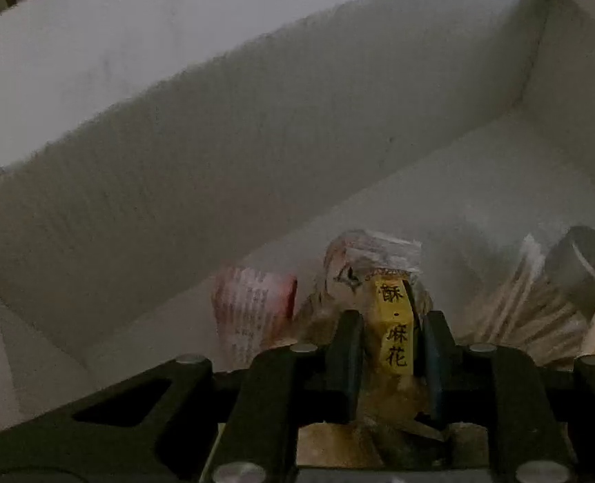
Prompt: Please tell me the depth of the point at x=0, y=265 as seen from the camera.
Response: 161 mm.

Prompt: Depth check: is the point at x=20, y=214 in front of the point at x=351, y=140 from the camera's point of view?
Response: Yes.

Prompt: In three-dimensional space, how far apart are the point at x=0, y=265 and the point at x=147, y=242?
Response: 61 mm.

